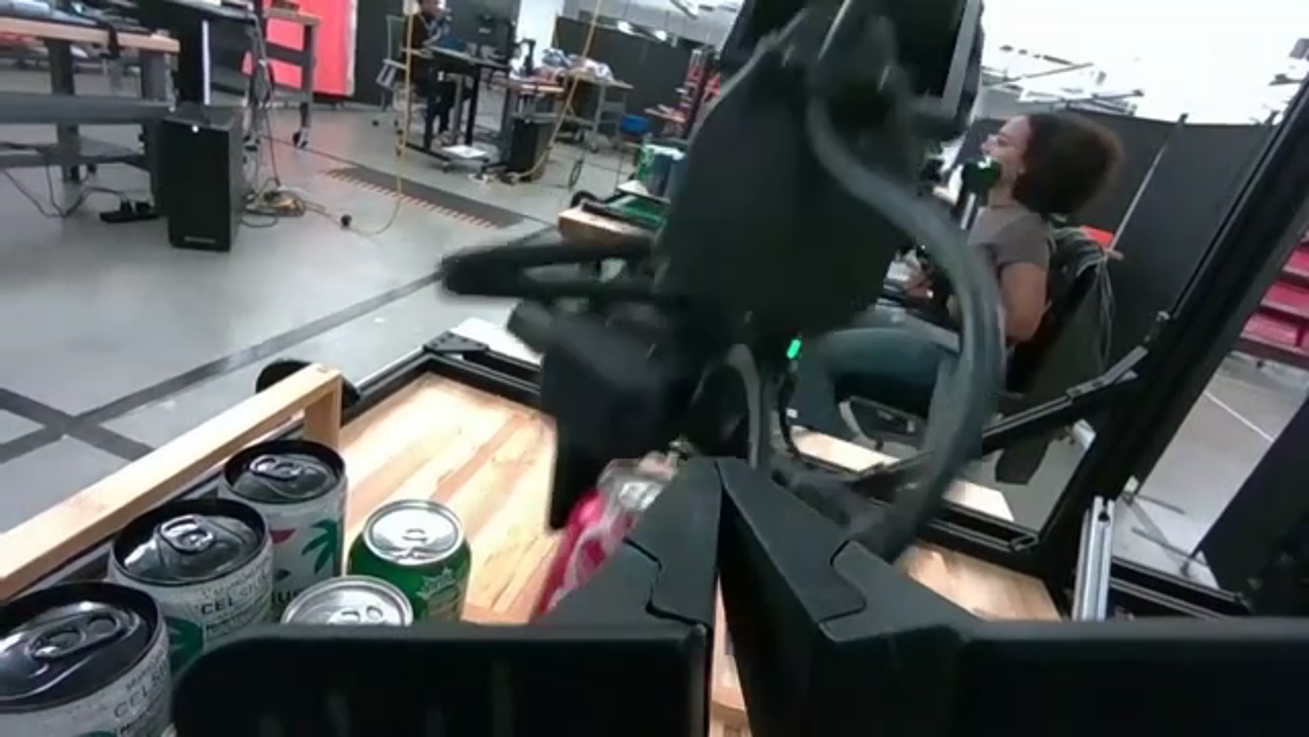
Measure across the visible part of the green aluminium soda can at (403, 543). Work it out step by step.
True span ≈ 6.4 cm
Edge pixels: (368, 518), (465, 587)
Span in pixels = √((465 − 368)² + (587 − 518)²) = 119 px
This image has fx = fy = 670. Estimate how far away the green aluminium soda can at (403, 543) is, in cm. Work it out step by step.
Distance from the camera = focal length × true span ÷ span in pixels = 670 × 6.4 ÷ 119 = 36.0 cm
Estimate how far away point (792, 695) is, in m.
0.067
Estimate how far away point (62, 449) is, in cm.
170.6
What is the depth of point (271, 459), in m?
0.334
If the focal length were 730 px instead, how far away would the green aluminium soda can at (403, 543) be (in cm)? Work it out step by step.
Distance from the camera = focal length × true span ÷ span in pixels = 730 × 6.4 ÷ 119 = 39.3 cm
